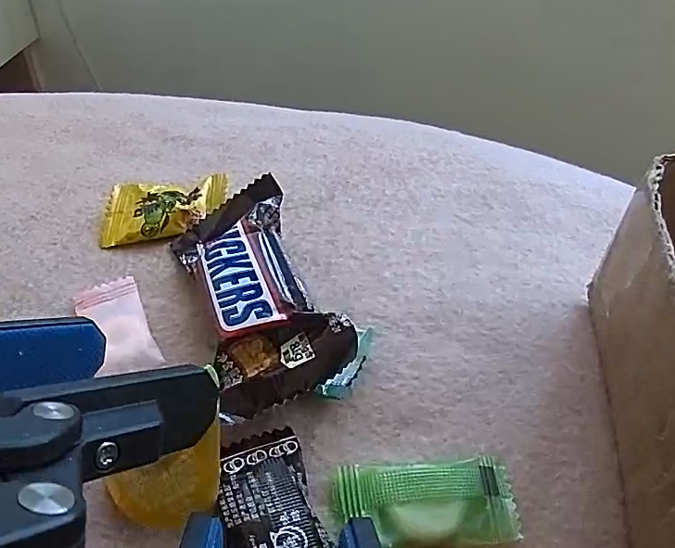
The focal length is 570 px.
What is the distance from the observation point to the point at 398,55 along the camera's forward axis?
60.8 cm

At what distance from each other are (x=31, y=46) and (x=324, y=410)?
2.522ft

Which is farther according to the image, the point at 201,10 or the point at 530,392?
the point at 201,10

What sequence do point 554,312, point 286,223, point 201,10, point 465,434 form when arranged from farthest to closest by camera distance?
point 201,10, point 286,223, point 554,312, point 465,434

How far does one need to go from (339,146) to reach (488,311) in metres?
0.099

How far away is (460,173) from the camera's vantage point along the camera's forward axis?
8.90 inches

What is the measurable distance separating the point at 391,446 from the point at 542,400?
0.048 m

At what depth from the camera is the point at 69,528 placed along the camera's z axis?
54 millimetres

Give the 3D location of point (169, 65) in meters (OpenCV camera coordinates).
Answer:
(-0.203, -0.273, 0.673)

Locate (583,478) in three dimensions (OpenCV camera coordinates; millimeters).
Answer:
(69, 53, 140)

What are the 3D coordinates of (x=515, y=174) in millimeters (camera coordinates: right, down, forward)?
(73, -43, 228)

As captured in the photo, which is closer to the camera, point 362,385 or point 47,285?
point 362,385

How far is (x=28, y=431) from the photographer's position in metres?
0.073

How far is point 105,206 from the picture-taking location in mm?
211

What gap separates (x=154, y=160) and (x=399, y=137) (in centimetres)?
10.4

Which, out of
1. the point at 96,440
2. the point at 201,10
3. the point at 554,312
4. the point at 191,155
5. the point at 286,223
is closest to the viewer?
the point at 96,440

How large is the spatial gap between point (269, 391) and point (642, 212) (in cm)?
10.7

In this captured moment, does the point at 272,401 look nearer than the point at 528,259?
Yes

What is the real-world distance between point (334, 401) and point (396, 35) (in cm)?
53.6

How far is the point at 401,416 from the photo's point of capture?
0.497 feet

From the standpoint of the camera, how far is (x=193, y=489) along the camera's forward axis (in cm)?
12.2

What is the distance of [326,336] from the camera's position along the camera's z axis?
14.3cm

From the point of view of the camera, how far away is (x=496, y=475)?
13.9 centimetres
